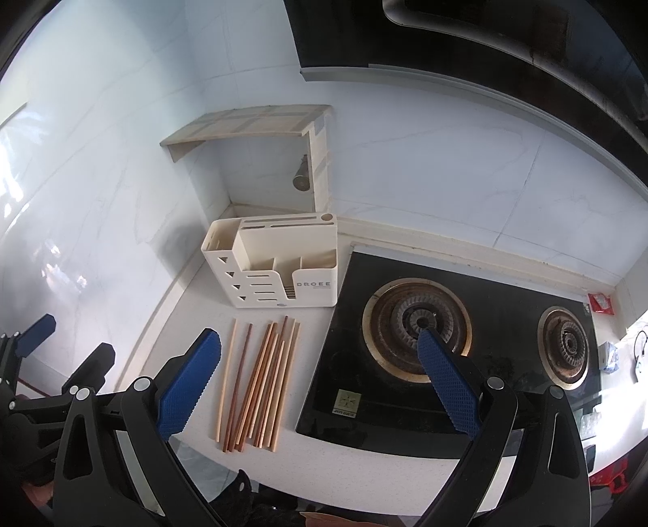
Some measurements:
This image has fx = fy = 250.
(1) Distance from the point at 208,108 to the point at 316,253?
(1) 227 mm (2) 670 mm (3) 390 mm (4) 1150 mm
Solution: (3) 390 mm
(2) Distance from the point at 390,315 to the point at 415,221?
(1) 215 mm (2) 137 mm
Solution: (1) 215 mm
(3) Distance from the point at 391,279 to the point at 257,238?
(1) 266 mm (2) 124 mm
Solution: (1) 266 mm
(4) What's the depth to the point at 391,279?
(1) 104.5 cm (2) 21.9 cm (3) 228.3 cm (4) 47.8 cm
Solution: (4) 47.8 cm
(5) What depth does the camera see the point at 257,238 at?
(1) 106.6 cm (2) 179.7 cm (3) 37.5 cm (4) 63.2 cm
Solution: (3) 37.5 cm
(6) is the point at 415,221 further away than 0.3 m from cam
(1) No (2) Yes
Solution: (2) Yes
